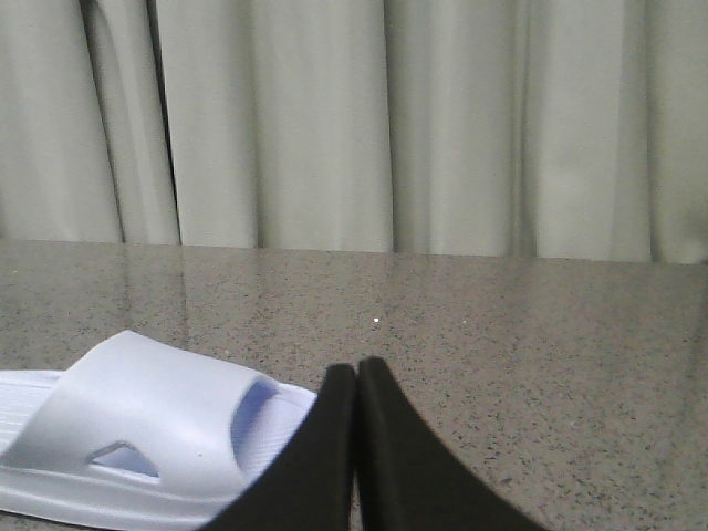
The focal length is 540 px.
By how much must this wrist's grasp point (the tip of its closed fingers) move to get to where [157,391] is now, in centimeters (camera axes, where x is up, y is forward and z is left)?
(-3.0, 13.0, 9.2)

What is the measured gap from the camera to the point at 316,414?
0.295ft

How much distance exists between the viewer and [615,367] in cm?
37.6

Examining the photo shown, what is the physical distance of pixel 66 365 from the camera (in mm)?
373

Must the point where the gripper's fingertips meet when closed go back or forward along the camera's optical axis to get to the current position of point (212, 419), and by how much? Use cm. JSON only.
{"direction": "forward", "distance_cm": 12.0}

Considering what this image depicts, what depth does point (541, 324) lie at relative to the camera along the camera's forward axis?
0.445 metres

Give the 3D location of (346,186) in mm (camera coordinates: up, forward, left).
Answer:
(79, 632, 13)

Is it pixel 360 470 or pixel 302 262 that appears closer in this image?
pixel 360 470

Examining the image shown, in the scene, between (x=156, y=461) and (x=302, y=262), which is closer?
(x=156, y=461)

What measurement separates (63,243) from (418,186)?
442 millimetres

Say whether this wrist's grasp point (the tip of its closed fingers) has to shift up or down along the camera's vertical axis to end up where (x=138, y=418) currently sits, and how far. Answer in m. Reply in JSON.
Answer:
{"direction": "down", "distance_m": 0.038}

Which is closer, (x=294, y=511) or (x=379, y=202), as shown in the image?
(x=294, y=511)

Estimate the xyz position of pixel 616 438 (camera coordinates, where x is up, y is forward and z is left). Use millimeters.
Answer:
(-100, 297, -141)

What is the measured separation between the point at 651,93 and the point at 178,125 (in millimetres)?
524

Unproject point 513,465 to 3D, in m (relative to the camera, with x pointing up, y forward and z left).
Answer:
(-0.106, 0.275, -0.079)

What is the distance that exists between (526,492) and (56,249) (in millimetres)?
598

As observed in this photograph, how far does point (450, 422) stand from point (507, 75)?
424 millimetres

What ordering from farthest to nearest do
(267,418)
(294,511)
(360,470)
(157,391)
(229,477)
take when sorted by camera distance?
1. (267,418)
2. (157,391)
3. (229,477)
4. (360,470)
5. (294,511)

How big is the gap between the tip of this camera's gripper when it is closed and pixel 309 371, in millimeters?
256

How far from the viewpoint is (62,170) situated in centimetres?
66.5

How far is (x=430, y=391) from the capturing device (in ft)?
1.127

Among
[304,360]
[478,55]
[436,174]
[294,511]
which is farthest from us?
[436,174]

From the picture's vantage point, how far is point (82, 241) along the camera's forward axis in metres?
0.682

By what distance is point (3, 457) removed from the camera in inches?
9.08

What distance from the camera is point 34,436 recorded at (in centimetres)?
23.0

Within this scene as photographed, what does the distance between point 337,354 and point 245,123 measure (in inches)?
13.97

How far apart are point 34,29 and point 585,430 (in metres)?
0.681
